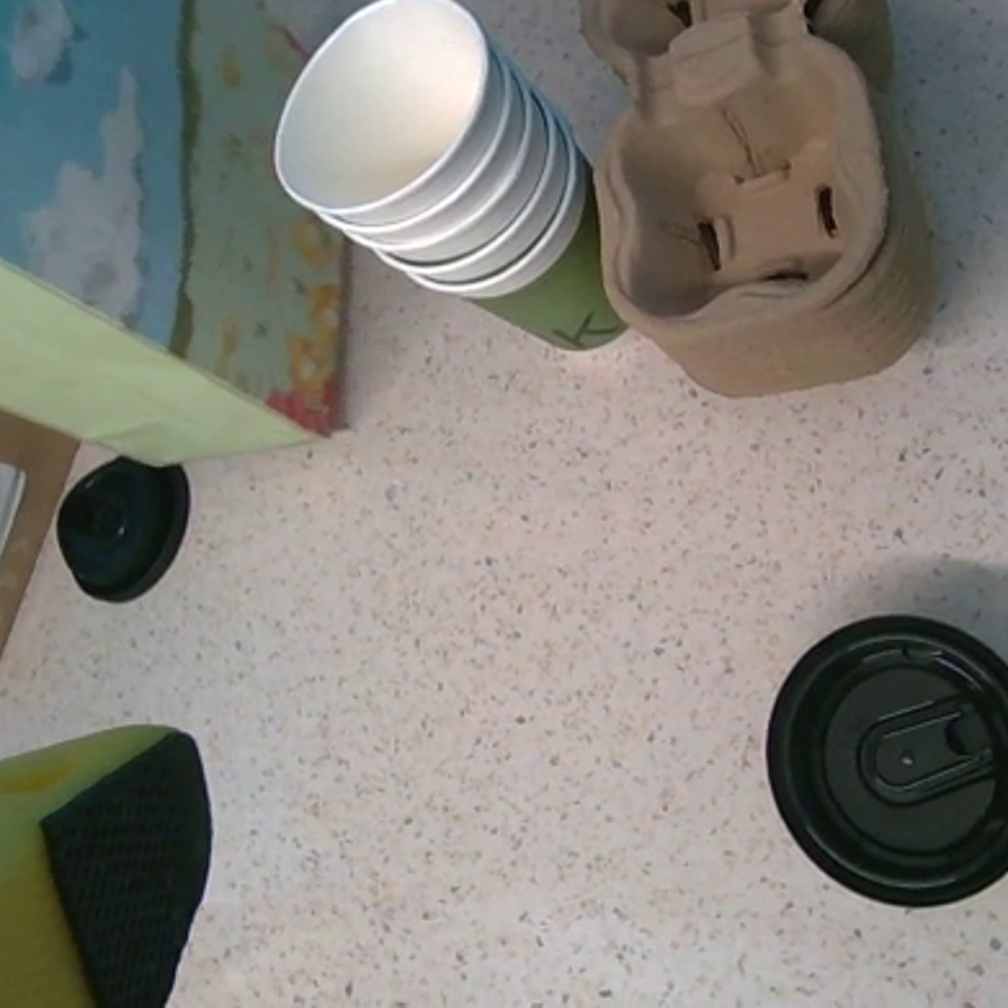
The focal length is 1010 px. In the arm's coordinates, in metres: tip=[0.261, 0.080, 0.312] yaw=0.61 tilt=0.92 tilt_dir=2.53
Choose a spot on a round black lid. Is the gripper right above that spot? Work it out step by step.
Round black lid: pixel (908, 761)
Spot straight below the gripper: (999, 797)
Offset right in the picture ~ -0.029 m
Offset up in the picture ~ 0.012 m
Picture right, in the arm's axes = (cos(yaw), sin(yaw)) = (cos(0.61), sin(0.61)) = (0.820, 0.573)
Picture up, in the arm's axes = (-sin(yaw), cos(yaw)) = (-0.573, 0.820)
Move = offset right * picture right + offset up * picture up = -0.029 * (0.820, 0.573) + 0.012 * (-0.573, 0.820) = (-0.031, -0.007) m
Target = tip + move = (0.261, 0.080) + (-0.031, -0.007) = (0.230, 0.073) m
Distance to move = sqrt((-0.031)**2 + (-0.007)**2) = 0.032 m
Lined up (within 0.02 m)? 0.032 >= 0.02, so no
